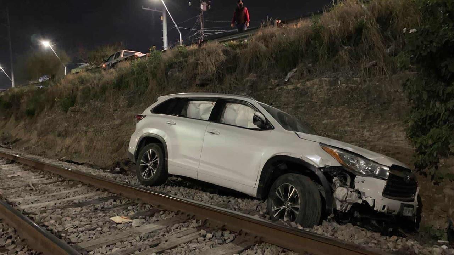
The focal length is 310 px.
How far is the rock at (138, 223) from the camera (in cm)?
396.9
